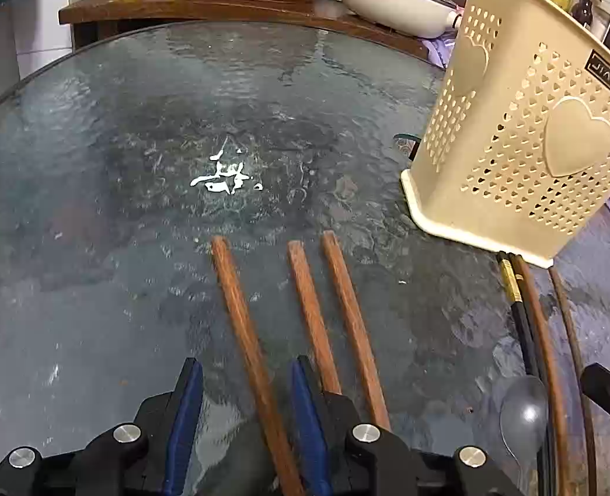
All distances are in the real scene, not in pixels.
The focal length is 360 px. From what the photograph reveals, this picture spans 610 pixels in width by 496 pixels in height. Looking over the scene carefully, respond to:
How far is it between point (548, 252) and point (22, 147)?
38.8 centimetres

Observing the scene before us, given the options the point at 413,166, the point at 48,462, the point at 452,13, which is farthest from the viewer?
the point at 452,13

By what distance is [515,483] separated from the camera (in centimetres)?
12.1

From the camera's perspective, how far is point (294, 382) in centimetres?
10.6

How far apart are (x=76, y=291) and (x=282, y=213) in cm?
11.3

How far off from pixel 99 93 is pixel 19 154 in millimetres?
99

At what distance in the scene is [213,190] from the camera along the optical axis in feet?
0.641

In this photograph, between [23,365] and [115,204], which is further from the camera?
[115,204]

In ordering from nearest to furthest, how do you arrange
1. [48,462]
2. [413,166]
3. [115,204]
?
[48,462]
[115,204]
[413,166]

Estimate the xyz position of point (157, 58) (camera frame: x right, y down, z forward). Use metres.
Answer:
(-0.147, -0.205, 0.320)

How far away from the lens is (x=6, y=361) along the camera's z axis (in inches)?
4.04

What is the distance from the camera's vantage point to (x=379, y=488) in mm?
58

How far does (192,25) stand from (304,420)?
52.1 centimetres

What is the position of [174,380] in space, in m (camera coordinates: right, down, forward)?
(-0.049, 0.050, 0.122)

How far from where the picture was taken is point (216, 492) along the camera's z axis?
9.9 centimetres

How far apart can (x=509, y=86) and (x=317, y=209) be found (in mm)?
127

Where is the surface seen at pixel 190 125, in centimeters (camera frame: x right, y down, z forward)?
(-7.9, -8.8, 23.6)

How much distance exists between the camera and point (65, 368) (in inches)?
4.36

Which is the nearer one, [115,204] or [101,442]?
[101,442]

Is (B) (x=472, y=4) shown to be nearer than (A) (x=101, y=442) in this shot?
No

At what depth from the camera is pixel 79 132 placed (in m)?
0.209

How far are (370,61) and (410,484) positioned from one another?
20.04 inches

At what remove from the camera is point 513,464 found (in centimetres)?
12.8
